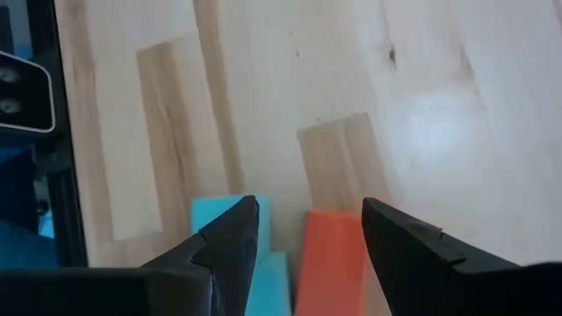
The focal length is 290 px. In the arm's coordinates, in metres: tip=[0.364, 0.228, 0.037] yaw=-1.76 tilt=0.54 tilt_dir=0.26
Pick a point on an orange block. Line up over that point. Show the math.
Orange block: at (329, 254)
Going straight down, the gripper lands at: (324, 204)
Gap right in the picture ≈ 0.004 m
Gap up in the picture ≈ -0.022 m
Picture right, in the arm's axes = (cos(yaw), sin(yaw)) = (cos(-1.76), sin(-1.76)) = (-0.188, -0.982)
Picture up, in the arm's axes = (-sin(yaw), cos(yaw)) = (0.982, -0.188)
Move = gap right × picture right + gap up × picture up = 0.004 × (-0.188, -0.982) + (-0.022) × (0.982, -0.188) = (-0.022, 0.000) m
Target = tip + move = (0.364, 0.228) + (-0.022, 0.000) = (0.342, 0.228) m
Distance to move = √((-0.022)² + 0.000²) = 0.022 m
Lined up to begin with (within 0.02 m)? 0.022 ≥ 0.02, so no
